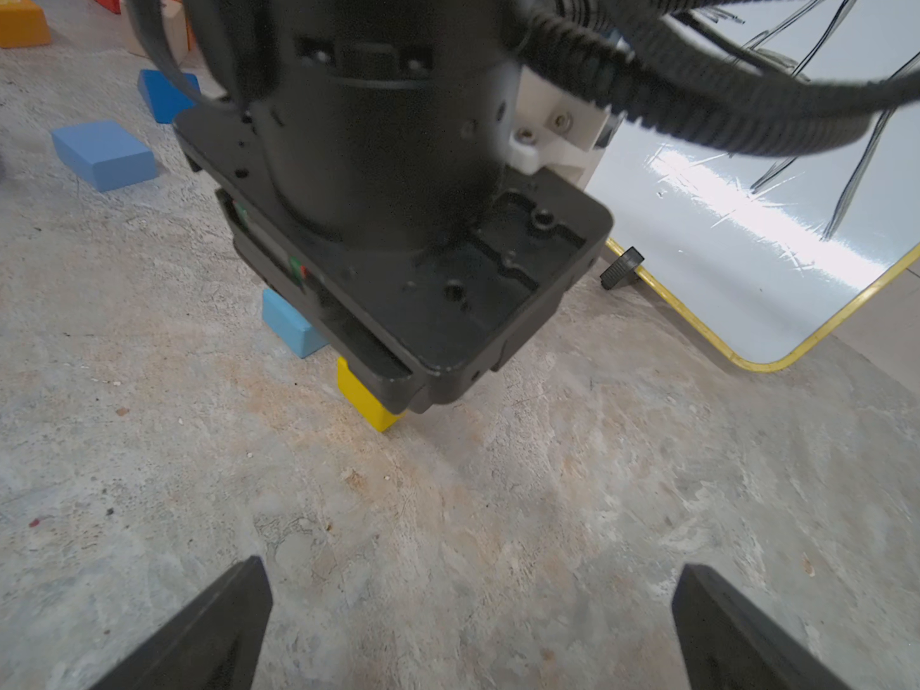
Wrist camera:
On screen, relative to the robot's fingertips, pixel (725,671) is lower.
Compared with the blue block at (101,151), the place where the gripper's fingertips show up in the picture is lower.
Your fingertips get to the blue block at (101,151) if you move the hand 7 inches to the left, 3 inches up and 7 inches forward.
